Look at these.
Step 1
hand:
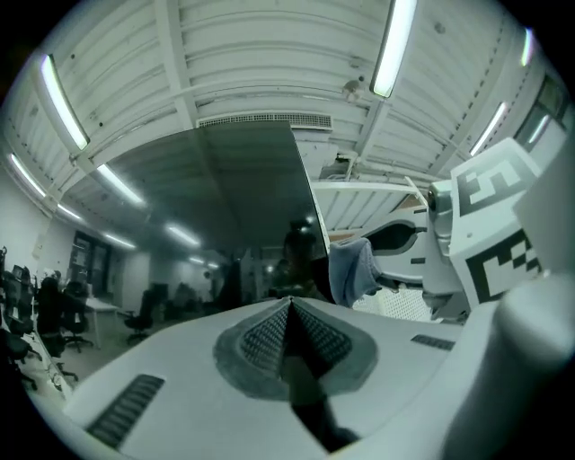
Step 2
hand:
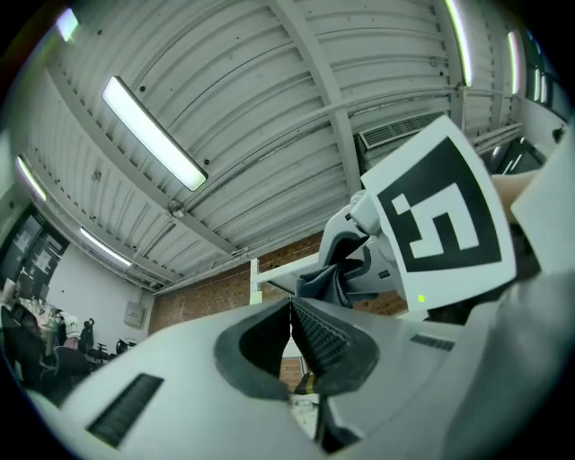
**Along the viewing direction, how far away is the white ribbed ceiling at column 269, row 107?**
88 centimeters

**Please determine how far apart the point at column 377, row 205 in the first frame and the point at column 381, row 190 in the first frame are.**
25 centimeters

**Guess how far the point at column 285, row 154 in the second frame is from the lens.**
122 centimeters

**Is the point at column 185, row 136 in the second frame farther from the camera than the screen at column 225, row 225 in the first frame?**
yes

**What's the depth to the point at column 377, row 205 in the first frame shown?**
100 centimeters

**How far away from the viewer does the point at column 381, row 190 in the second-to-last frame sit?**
79 centimeters

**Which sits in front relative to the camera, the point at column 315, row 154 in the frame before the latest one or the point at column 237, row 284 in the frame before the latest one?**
the point at column 237, row 284 in the frame before the latest one

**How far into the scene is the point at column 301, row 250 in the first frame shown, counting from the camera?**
18 centimeters

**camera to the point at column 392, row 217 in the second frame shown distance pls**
6 centimeters

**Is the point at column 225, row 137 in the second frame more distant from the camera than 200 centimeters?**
no

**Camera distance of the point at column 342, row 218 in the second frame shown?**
14 centimeters

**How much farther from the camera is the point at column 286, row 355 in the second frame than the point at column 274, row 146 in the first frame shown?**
22 centimeters

